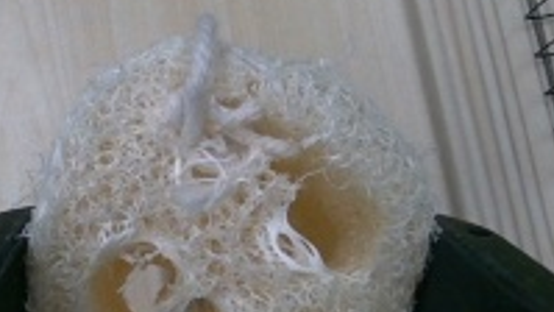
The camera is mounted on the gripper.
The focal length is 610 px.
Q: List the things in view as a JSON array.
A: ["loofah sponge", "string loop", "pale wooden surface", "dark gripper fingers", "black wire object"]
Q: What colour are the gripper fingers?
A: Dark, nearly black
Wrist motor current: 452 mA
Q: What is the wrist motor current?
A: 452 mA
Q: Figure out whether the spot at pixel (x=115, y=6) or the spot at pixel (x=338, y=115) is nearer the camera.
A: spot at pixel (x=338, y=115)
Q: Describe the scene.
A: A pale, fibrous loofah with large holes and a short loop of string fills most of the view, with a dark gripper finger on either side. Behind it is a light wooden surface with a grooved strip at the right. Part of a black wire object shows in the top right corner.
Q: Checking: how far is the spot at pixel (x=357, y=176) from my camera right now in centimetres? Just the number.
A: 7.5
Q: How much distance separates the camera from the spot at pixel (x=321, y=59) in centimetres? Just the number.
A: 21.5
